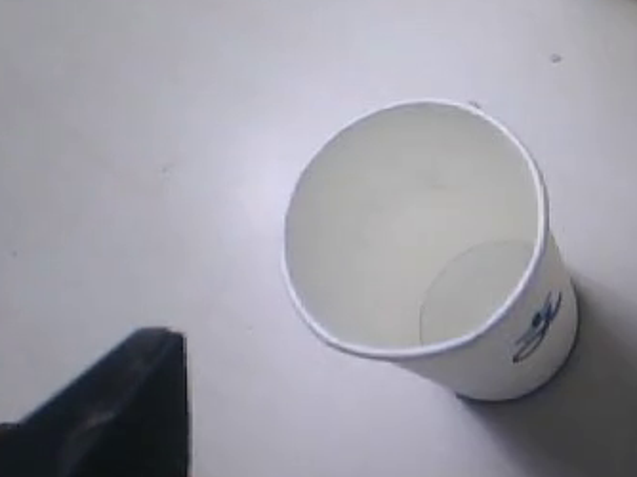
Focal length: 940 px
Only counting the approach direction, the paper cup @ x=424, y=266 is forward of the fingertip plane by 18.2 centimetres.
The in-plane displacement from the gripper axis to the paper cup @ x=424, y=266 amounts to 0.1 centimetres to the right and 7.8 centimetres down.
